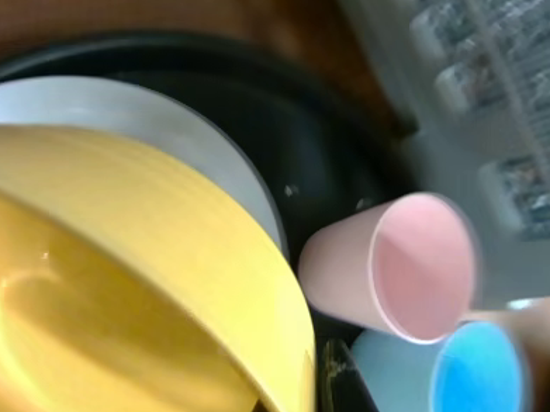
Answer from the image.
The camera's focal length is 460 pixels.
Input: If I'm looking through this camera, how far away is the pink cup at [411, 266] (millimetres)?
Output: It's roughly 272 millimetres from the lens.
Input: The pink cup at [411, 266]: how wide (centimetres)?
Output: Close to 9.9 centimetres.
